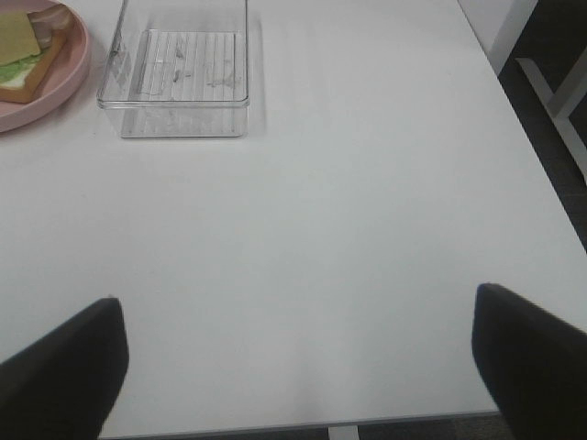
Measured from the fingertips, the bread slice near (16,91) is 433 mm away.
